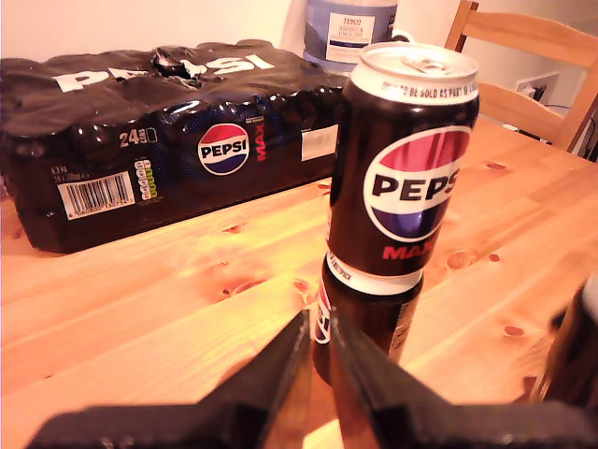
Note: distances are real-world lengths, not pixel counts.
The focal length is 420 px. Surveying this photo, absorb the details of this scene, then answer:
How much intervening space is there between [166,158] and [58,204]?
0.105m

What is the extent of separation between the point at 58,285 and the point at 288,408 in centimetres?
36.0

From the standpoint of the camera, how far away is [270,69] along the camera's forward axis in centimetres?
54.6

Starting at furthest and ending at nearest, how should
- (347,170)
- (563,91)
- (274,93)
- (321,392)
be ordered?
(563,91)
(274,93)
(321,392)
(347,170)

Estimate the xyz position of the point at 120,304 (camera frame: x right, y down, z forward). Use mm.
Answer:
(-160, 64, 366)

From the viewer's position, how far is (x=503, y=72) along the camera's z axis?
4.189 feet

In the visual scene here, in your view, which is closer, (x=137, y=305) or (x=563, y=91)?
(x=137, y=305)

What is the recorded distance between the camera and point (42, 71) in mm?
477

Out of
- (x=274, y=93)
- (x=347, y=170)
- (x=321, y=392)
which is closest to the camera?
(x=347, y=170)

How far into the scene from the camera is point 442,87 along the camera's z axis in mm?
177

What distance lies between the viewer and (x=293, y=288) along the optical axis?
39.4 centimetres

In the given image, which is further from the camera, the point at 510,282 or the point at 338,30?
the point at 338,30

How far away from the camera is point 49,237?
1.309 ft

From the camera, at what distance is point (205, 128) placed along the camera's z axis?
0.435 meters

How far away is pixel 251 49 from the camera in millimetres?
624

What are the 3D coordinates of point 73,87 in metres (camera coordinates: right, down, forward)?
(-0.243, -0.149, 0.446)

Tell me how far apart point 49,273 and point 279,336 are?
36.1 centimetres

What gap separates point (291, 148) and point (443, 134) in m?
0.337

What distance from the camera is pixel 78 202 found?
393 millimetres

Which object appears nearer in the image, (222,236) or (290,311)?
(290,311)

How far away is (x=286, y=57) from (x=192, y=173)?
257 millimetres

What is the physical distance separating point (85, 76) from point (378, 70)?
1.367ft

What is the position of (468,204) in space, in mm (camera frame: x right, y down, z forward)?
(207, -32, 538)
